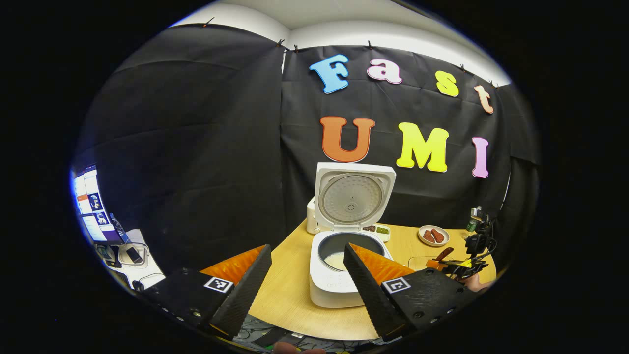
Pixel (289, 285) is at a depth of 0.357 metres.
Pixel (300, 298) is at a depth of 0.310 metres.
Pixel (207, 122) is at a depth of 0.534 metres.
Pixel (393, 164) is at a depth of 0.792 metres.
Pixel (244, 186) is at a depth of 0.761 metres.
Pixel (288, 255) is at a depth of 0.505 metres.
